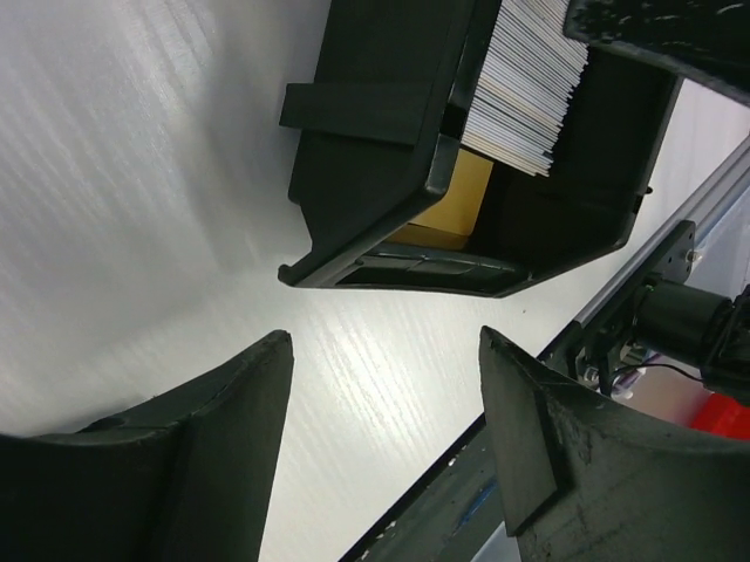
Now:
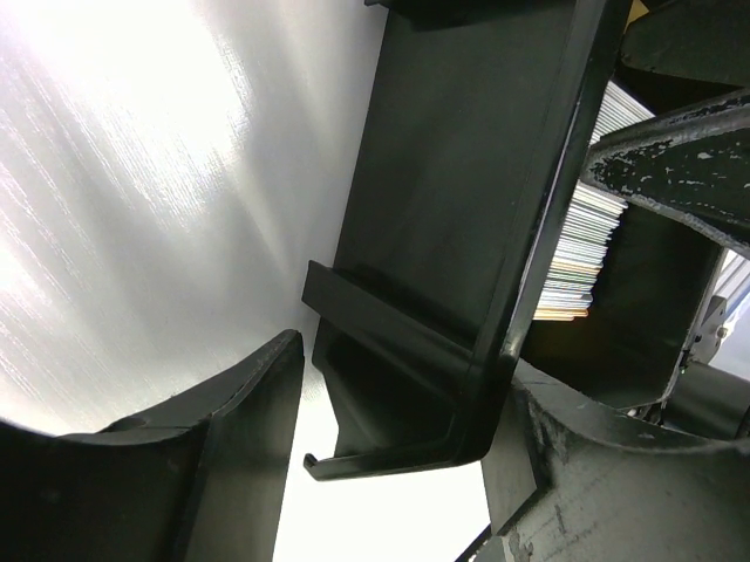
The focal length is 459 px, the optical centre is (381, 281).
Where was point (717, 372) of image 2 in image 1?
[684, 288]
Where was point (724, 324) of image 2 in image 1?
[695, 249]
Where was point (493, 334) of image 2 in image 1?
moved
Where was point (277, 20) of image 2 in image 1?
out of view
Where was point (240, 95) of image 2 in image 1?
out of view
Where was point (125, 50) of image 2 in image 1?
out of view
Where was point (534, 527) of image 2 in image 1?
on the gripper
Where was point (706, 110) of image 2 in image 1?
moved
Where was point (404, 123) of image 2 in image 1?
out of view
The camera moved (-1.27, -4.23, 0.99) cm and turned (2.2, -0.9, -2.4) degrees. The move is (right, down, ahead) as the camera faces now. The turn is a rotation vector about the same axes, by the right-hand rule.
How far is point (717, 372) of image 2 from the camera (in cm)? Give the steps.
In image 1: (684, 288)
Lens distortion: small
Without the rotation = (684, 288) rotated by (-2.2, 0.9, 2.4) degrees = (694, 319)
Shift in y = 319 - 372 = -53 px
Pixels from centre = 319 - 281 = 38 px
Depth = (focal length · move down - pixels from centre · move ahead) / shift = (459 · (-4.23) - 38 · 0.99) / (-53) = (-1941.57 - 37.62) / (-53) = -1979.19 / (-53) = 37.3 cm
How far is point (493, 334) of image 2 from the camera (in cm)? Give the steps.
In image 1: it moved, so can't triangulate
Depth ≈ 9.3 cm
